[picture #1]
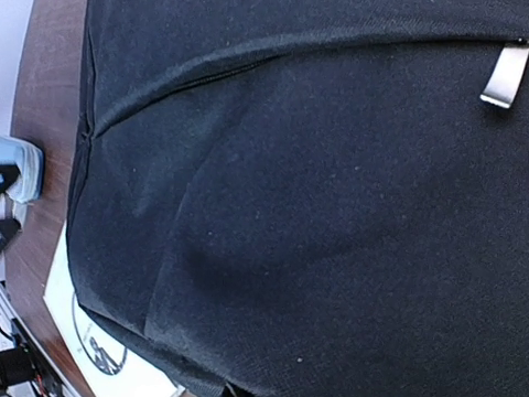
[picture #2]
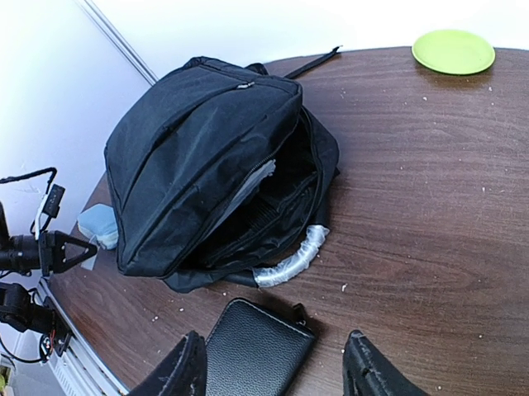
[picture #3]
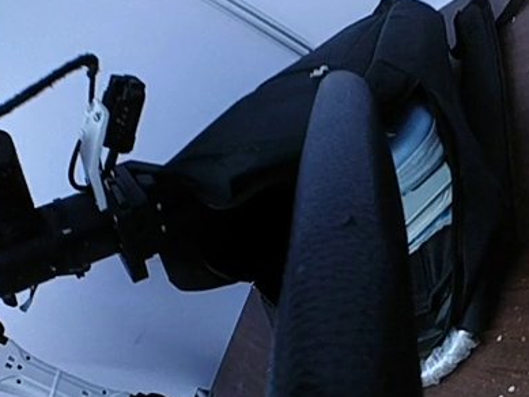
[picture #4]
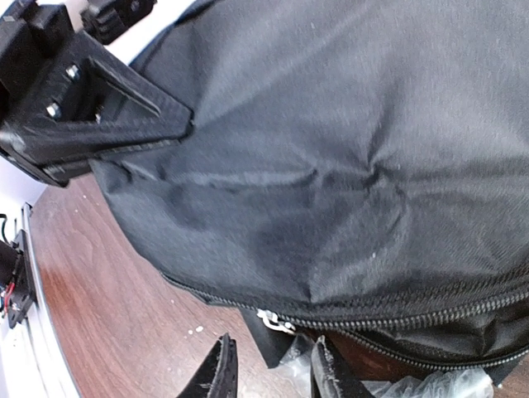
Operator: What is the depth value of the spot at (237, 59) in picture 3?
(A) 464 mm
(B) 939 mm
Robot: (B) 939 mm
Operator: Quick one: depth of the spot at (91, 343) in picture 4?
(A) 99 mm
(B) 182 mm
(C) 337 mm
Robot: (B) 182 mm
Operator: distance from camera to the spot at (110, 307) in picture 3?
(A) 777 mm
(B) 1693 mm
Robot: (A) 777 mm
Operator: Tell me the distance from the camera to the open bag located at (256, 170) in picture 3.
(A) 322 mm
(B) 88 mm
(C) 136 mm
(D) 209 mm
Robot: (A) 322 mm
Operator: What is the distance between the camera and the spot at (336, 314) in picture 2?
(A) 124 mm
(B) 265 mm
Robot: (B) 265 mm
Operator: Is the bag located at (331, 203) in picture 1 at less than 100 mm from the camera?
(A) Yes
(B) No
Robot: (B) No
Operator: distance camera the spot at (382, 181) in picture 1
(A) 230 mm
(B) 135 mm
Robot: (B) 135 mm
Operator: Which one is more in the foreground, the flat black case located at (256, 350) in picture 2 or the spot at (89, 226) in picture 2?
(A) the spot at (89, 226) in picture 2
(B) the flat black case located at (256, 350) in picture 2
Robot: (B) the flat black case located at (256, 350) in picture 2
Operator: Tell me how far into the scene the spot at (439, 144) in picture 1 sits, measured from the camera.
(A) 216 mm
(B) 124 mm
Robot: (B) 124 mm
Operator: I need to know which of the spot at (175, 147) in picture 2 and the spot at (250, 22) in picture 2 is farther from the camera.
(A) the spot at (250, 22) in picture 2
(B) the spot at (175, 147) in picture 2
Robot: (A) the spot at (250, 22) in picture 2
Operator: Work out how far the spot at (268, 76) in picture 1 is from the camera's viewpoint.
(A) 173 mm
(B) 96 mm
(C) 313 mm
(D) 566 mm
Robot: (A) 173 mm
